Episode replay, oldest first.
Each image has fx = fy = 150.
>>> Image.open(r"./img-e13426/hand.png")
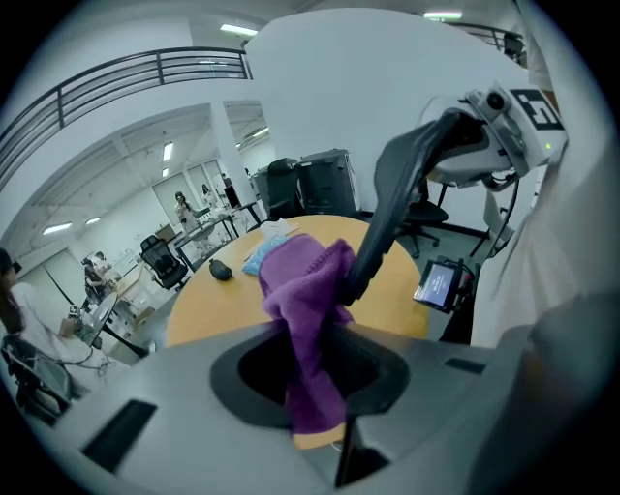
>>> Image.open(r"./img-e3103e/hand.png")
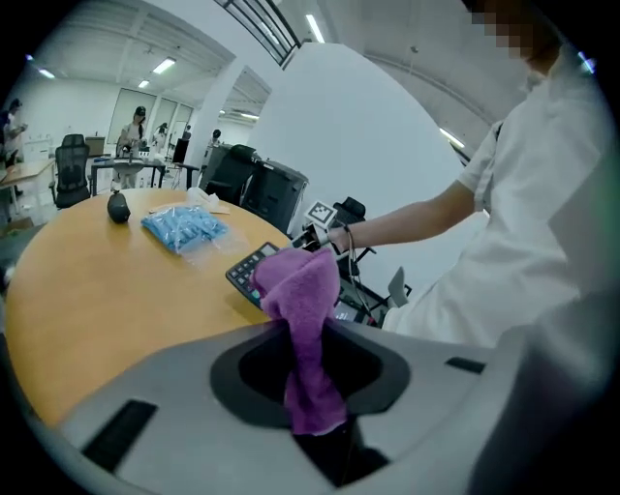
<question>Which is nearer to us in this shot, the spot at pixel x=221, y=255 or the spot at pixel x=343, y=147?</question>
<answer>the spot at pixel x=221, y=255</answer>
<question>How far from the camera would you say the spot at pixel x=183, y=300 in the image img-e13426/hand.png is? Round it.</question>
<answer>51 centimetres</answer>
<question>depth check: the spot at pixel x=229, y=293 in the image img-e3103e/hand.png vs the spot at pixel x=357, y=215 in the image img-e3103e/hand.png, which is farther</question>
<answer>the spot at pixel x=357, y=215 in the image img-e3103e/hand.png</answer>
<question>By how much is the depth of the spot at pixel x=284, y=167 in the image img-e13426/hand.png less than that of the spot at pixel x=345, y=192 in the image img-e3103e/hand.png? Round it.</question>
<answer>42 centimetres</answer>
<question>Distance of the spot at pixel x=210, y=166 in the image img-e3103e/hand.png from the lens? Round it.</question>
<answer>159 centimetres</answer>
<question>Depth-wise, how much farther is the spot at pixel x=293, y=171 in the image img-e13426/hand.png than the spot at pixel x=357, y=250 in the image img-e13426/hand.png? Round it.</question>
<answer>96 centimetres</answer>
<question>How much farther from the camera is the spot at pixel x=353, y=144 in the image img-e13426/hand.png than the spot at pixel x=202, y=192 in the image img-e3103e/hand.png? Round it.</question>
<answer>111 centimetres</answer>
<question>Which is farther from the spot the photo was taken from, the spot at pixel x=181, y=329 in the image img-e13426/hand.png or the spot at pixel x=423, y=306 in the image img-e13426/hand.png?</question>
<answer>the spot at pixel x=181, y=329 in the image img-e13426/hand.png</answer>
